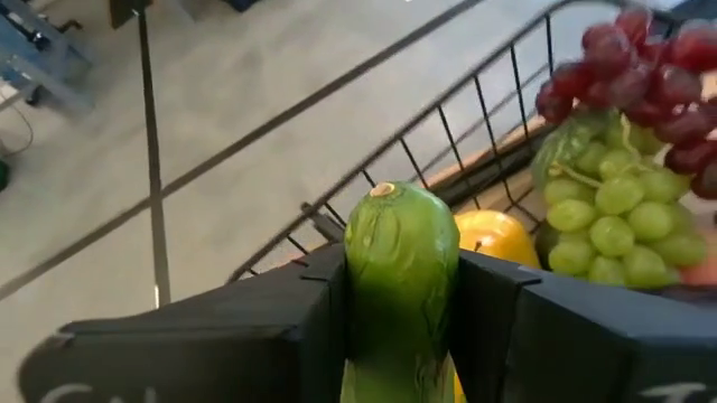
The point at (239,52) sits eighty-seven inches from the camera.
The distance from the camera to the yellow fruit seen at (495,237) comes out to eight inches.
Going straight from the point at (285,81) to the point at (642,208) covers seventy-six inches.
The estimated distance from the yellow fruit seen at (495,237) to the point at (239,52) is ninety-four inches.
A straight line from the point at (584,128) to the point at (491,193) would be four inches long.
